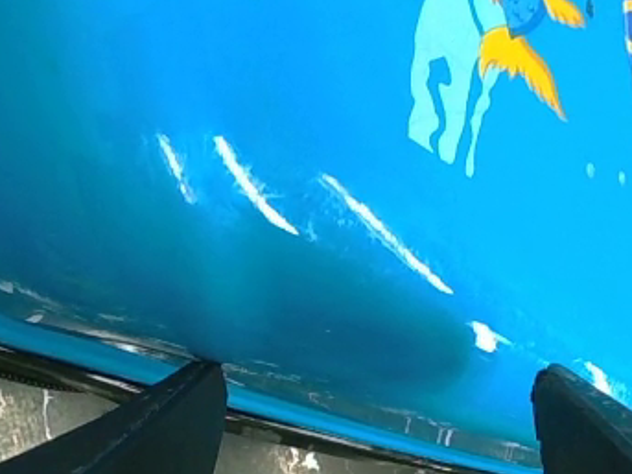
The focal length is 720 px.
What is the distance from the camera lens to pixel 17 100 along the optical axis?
0.116 m

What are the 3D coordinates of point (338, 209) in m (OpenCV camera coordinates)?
(0.004, -0.005, 0.131)

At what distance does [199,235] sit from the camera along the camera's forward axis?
12.3 centimetres

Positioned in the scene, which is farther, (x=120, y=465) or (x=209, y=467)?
(x=209, y=467)

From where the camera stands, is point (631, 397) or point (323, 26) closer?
point (323, 26)

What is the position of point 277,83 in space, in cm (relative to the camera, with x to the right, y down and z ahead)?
(-0.6, -2.6, 12.6)

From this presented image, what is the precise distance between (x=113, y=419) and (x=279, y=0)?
75 mm

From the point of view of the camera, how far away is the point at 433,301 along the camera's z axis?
144 millimetres

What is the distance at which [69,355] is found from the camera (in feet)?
0.492

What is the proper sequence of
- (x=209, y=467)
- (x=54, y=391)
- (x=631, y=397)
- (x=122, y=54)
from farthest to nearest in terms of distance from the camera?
(x=54, y=391) → (x=631, y=397) → (x=209, y=467) → (x=122, y=54)

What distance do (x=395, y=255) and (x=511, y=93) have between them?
0.181 feet

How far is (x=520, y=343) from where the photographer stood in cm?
15.8

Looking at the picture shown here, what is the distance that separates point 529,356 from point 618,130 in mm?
77

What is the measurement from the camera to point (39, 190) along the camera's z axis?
0.394ft

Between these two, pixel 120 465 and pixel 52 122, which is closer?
pixel 120 465

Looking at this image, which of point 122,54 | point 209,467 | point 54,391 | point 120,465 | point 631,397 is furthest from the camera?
point 54,391

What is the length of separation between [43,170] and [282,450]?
303mm

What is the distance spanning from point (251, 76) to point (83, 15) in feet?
0.088

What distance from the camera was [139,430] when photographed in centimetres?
10.3

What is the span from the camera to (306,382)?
154mm

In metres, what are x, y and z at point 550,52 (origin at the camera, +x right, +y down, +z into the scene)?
(0.059, -0.046, 0.178)

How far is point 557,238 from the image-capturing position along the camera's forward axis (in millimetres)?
171

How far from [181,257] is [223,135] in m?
0.022
